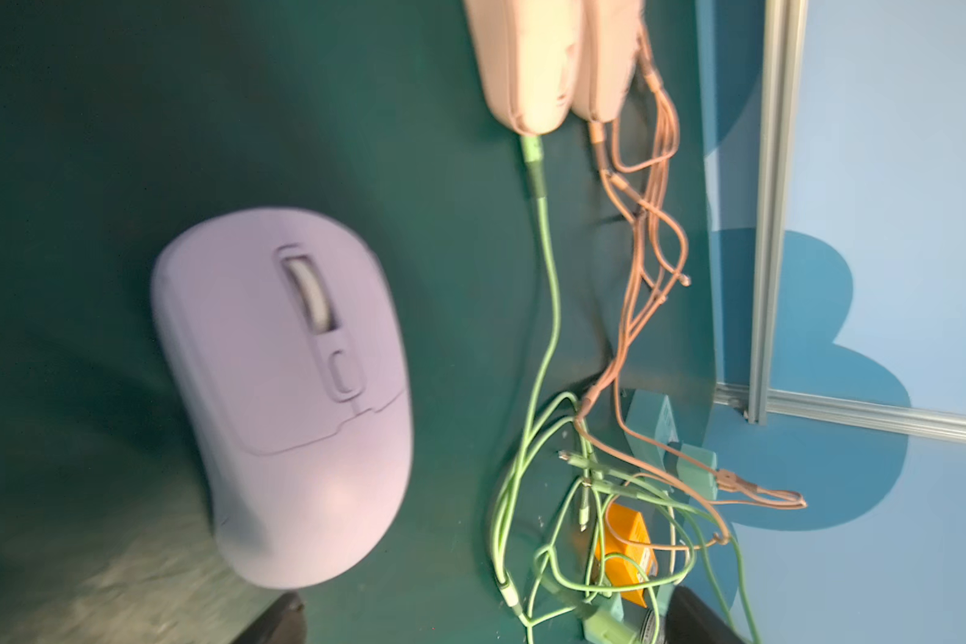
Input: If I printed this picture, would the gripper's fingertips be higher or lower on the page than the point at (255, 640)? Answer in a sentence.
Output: The gripper's fingertips are higher in the picture.
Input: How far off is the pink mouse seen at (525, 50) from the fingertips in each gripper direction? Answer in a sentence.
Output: Your fingertips get to the pink mouse seen at (525, 50) if you move the hand 1.5 centimetres right, 11.7 centimetres up and 13.0 centimetres forward.
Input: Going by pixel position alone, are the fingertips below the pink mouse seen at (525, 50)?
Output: Yes.
